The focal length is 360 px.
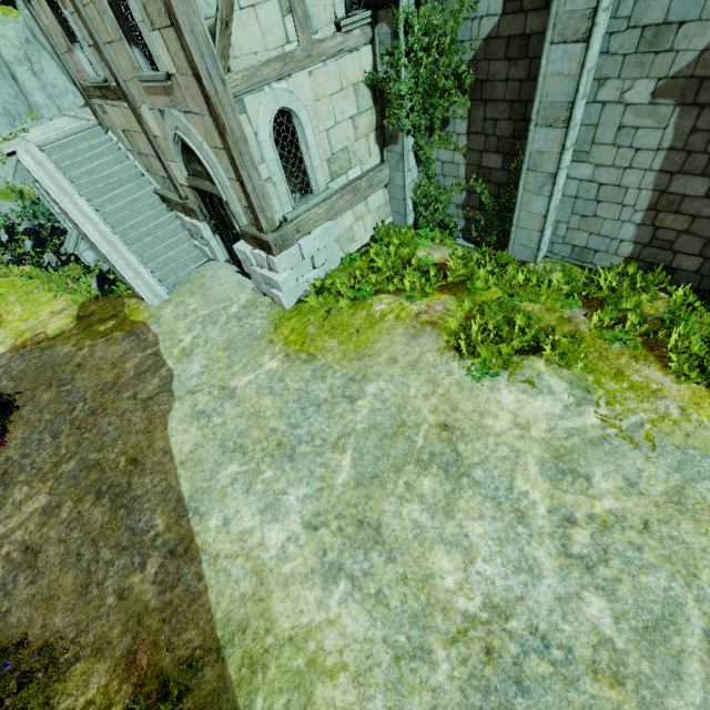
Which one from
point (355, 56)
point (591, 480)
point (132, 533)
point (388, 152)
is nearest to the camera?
point (591, 480)

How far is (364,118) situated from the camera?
27.9 feet

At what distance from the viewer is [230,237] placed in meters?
10.2

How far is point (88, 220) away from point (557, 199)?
12506mm

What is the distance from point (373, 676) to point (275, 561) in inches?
74.0

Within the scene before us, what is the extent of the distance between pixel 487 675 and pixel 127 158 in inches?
606

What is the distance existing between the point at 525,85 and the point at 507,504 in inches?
293

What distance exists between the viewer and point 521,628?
4172 millimetres

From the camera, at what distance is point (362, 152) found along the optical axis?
29.2 ft

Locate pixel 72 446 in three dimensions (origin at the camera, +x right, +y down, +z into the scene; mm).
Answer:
(-5924, 1921, 7449)

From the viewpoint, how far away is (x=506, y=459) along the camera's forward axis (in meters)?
5.43

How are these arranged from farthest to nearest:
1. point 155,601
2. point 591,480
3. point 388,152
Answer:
point 388,152 → point 155,601 → point 591,480

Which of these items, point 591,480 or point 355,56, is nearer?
point 591,480

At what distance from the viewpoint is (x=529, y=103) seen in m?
6.79

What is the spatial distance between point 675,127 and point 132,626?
11.1 m

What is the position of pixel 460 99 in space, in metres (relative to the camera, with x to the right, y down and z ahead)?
(2.21, -5.35, 7.42)

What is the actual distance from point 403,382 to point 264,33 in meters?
6.72

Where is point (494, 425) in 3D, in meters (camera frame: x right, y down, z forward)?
(2.27, 1.15, 5.80)

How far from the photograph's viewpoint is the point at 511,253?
8.29 metres

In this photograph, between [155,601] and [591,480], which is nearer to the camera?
[591,480]

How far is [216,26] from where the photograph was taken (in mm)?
5707

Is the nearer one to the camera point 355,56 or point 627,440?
point 627,440

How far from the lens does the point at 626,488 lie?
4.71 meters
